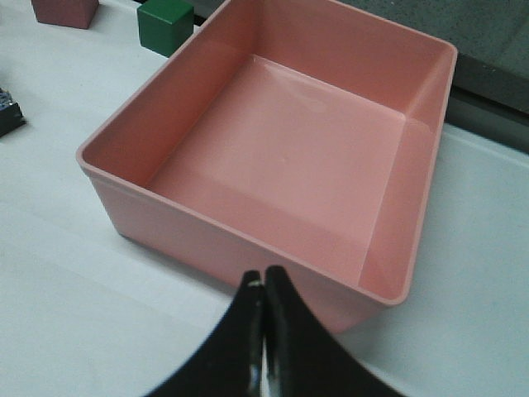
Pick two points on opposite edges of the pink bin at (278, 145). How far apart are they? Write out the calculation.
Real span ≈ 23.7 cm
Opposite edges: (151, 78), (426, 203)
Span in the image = √((426 - 151)² + (203 - 78)²) = 302 px
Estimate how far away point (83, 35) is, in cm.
50.4
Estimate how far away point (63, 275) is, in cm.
32.8
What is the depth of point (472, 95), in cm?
49.3
